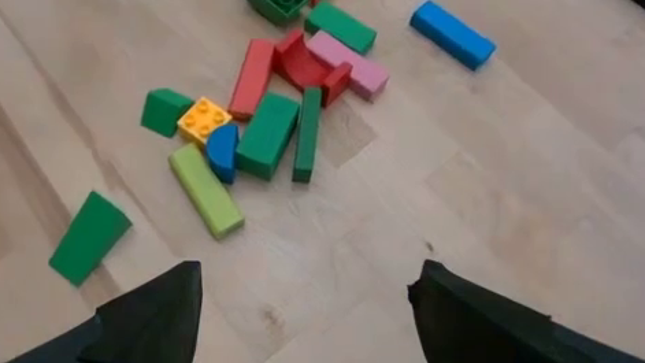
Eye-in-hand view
[request] Is the gripper to the right or left of the yellow studded square in the image?
[reply] Right
[request] Which side of the green block at x=100, y=223 is the blue block at x=436, y=23 on in the image, left or right?
[reply] Right
[request] Does a forward move of 20 centimetres take the gripper's fingertips past the blue block at x=436, y=23?
[reply] No
